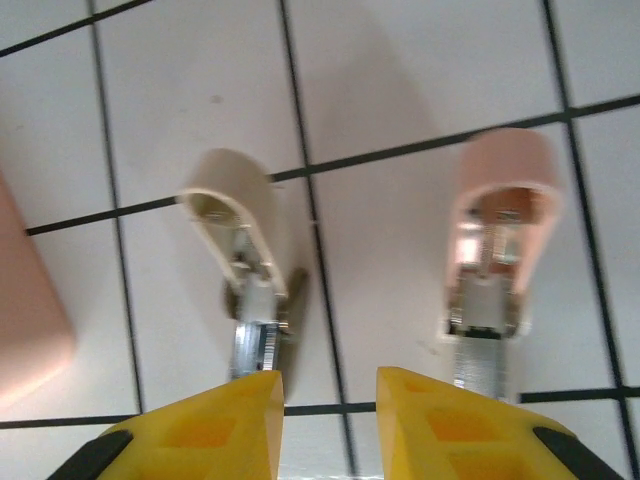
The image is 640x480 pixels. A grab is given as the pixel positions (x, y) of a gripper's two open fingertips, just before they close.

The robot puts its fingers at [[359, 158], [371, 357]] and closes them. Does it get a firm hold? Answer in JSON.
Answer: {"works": false, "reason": "misses"}

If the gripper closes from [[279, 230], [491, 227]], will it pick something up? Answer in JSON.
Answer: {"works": false, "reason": "finger_hits_object"}

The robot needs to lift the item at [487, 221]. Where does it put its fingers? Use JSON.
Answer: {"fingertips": [[372, 229], [629, 255]]}

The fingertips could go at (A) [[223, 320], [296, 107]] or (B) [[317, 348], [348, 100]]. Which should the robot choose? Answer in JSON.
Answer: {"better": "A", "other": "misses"}

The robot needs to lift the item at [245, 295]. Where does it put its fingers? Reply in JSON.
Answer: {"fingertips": [[157, 255], [358, 262]]}

